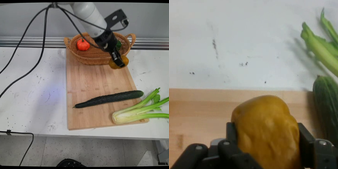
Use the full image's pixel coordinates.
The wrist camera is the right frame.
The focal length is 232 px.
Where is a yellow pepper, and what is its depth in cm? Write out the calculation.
Location: (268, 131)
Opposite edges: (237, 136), (299, 130)
Size in the image = √((299 − 237)² + (136 − 130)²) = 62 px
Real size ≈ 4.0 cm
Depth = focal length × real size / size in the image = 232 × 4.0 / 62 = 15.0 cm
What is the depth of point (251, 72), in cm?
37.8
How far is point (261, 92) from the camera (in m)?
0.348
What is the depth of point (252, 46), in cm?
39.5
